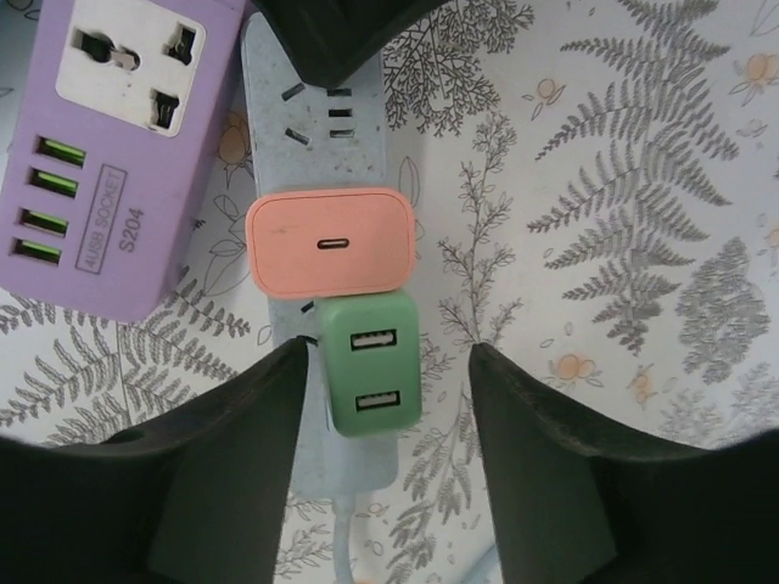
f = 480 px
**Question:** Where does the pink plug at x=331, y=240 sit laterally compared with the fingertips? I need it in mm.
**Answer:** left 14 millimetres

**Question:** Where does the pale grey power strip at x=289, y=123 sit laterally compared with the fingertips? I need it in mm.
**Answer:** left 31 millimetres

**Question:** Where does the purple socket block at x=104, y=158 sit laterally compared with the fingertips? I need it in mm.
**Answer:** left 84 millimetres

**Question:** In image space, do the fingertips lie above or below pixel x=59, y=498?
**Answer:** above

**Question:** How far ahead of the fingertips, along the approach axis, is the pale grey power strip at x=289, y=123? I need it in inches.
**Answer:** 2.2 inches

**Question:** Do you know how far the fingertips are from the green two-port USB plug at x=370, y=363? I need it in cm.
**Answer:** 2.2 centimetres

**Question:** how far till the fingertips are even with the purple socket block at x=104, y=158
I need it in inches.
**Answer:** 1.5 inches

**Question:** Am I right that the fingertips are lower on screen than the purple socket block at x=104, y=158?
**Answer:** yes

